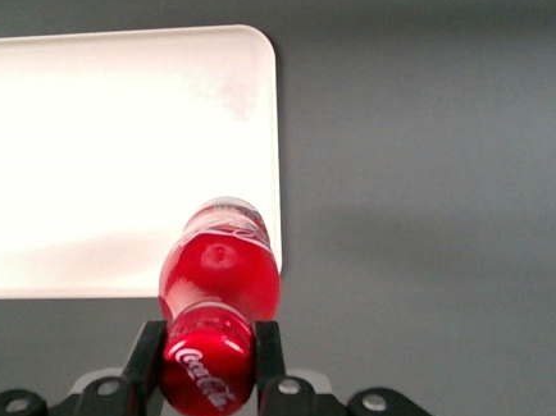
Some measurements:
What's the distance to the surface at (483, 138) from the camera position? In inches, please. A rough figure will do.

About 19in from the camera.

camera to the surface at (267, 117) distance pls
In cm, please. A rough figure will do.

Close to 48cm.

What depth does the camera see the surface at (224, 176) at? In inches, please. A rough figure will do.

19in from the camera.

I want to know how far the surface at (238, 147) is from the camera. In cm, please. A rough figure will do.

Its depth is about 48cm.

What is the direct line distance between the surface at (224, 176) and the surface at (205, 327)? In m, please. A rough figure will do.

That's roughly 0.37m.

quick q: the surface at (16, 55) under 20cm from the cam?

No.

